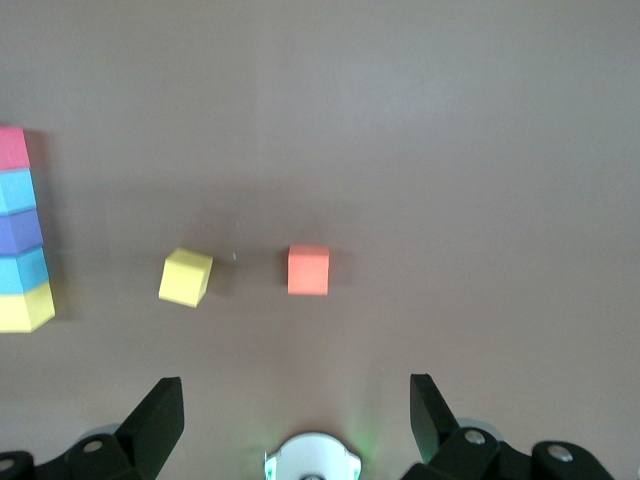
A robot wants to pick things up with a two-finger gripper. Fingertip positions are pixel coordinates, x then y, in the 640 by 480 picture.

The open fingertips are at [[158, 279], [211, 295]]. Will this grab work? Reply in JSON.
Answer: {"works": true}

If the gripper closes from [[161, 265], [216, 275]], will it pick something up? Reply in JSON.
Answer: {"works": true}

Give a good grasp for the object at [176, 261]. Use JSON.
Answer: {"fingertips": [[160, 274], [214, 281]]}

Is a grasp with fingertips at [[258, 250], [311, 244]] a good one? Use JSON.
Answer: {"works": false, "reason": "slips"}

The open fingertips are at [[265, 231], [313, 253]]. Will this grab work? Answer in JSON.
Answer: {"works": false, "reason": "finger_hits_object"}

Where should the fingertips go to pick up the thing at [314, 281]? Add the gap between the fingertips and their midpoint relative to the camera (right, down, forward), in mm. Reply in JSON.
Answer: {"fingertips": [[283, 267], [333, 269]], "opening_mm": 80, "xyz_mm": [-22, 43, 627]}

